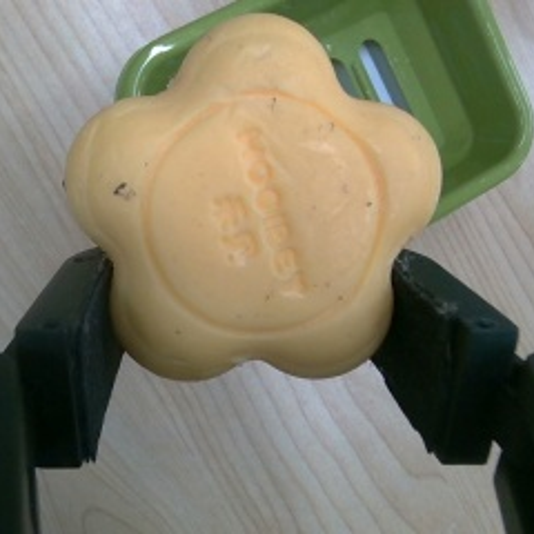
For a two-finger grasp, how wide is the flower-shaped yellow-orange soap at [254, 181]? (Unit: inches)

~2.1in

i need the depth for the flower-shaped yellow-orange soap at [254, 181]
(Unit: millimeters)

~63mm

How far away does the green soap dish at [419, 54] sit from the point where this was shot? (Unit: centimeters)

~17.4cm

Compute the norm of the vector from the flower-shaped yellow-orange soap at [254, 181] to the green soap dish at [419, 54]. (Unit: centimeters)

~14.6cm

